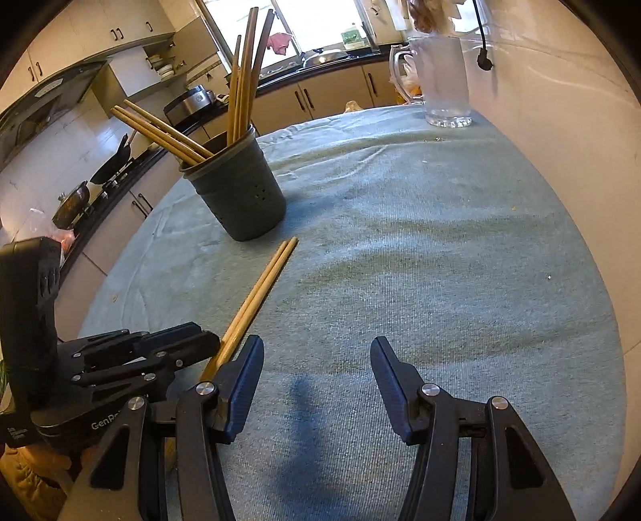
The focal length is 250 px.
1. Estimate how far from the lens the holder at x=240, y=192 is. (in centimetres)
Close to 20.3 centimetres.
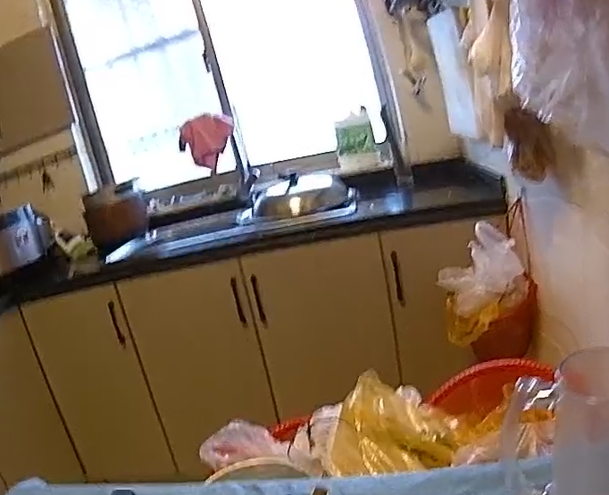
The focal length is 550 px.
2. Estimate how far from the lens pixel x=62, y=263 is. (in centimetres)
Close to 171.2 centimetres.
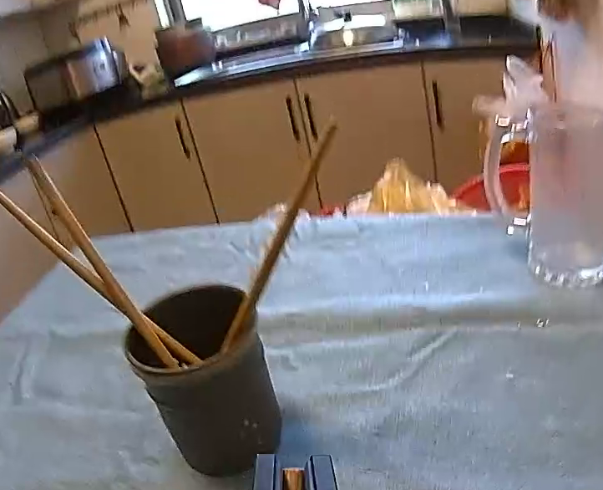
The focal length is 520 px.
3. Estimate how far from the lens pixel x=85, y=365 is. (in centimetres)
Close to 43.6 centimetres.
